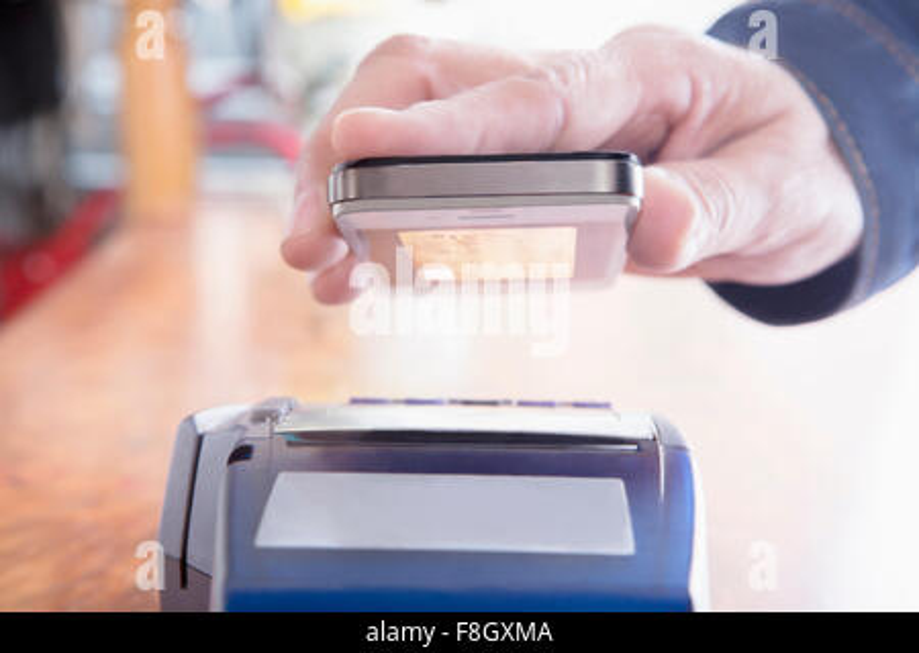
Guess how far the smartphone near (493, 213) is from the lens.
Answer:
About 23.3 cm.
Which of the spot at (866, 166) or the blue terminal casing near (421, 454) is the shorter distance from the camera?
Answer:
The blue terminal casing near (421, 454), it seems.
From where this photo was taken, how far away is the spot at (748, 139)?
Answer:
Approximately 31.2 cm.
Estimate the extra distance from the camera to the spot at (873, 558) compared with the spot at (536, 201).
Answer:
The spot at (873, 558) is farther by 7.8 cm.
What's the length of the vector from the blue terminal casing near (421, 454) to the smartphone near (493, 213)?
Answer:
Around 4.4 cm, point to point.
